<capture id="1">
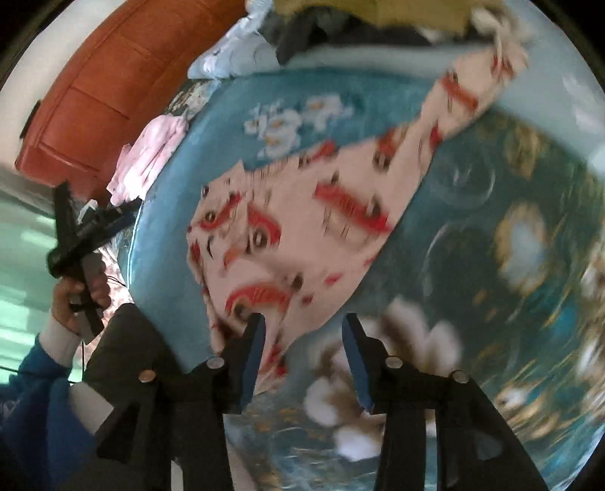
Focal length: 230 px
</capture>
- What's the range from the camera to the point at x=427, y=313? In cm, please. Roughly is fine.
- The point at x=427, y=313 sits 18 centimetres from the camera.
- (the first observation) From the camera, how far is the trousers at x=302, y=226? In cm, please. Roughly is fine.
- The range from the camera to the trousers at x=302, y=226 is 26 centimetres.
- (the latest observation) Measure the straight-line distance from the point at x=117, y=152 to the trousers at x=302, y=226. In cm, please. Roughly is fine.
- distance from the point at x=117, y=152 to the trousers at x=302, y=226 is roughly 104 centimetres
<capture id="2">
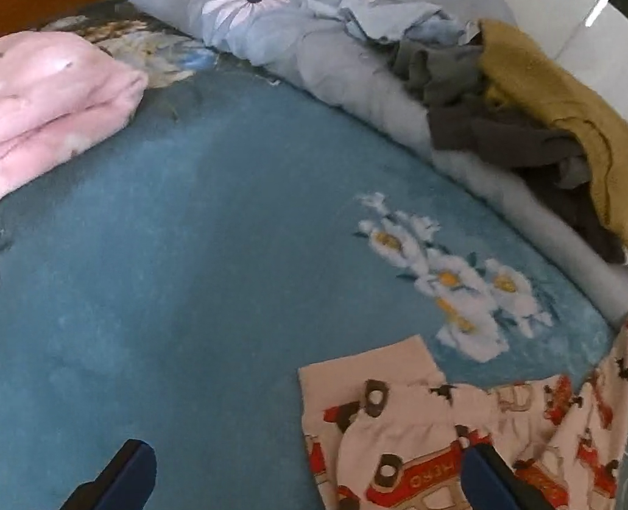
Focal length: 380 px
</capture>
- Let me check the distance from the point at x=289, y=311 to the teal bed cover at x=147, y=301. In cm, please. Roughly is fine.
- The segment joining the point at x=289, y=311 and the teal bed cover at x=147, y=301 has a length of 9 centimetres.
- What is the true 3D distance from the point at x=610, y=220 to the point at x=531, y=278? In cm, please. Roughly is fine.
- The distance of the point at x=610, y=220 from the point at x=531, y=278 is about 15 centimetres.
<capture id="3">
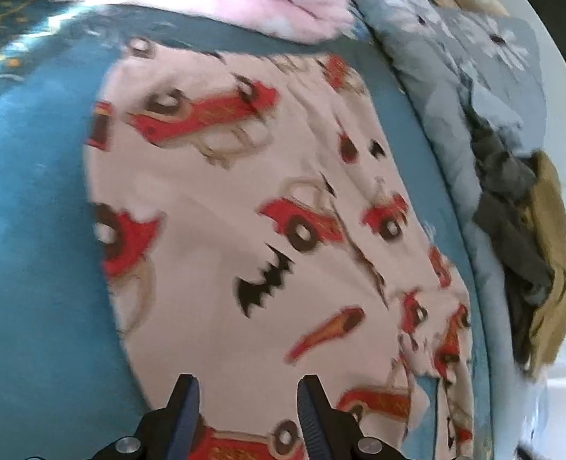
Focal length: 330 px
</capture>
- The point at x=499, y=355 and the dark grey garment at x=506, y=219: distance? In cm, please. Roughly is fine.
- The real-world distance between the point at x=499, y=355 and the dark grey garment at x=506, y=219 is approximately 22 centimetres.
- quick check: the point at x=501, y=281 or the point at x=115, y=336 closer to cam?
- Looking at the point at x=501, y=281 and the point at x=115, y=336, what sits nearer the lens is the point at x=115, y=336.
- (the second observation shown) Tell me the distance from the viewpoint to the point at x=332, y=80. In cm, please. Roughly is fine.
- Seen from the camera, the point at x=332, y=80 lies at a depth of 43 centimetres.
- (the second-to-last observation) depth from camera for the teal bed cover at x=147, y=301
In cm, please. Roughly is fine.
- The depth at the teal bed cover at x=147, y=301 is 21 centimetres.
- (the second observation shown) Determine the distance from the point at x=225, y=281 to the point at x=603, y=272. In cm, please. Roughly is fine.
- The vector from the point at x=225, y=281 to the point at x=603, y=272 has a length of 46 centimetres.
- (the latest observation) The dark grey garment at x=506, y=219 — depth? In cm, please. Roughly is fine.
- The dark grey garment at x=506, y=219 sits 45 centimetres from the camera.
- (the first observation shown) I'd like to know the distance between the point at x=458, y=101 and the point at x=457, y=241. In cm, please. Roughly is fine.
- Taking depth into account, the point at x=458, y=101 and the point at x=457, y=241 are 19 centimetres apart.
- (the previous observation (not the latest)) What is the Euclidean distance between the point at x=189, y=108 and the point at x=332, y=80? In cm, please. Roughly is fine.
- The direct distance between the point at x=189, y=108 and the point at x=332, y=80 works out to 18 centimetres.
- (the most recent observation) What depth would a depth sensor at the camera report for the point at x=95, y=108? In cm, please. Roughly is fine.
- The depth of the point at x=95, y=108 is 14 centimetres.
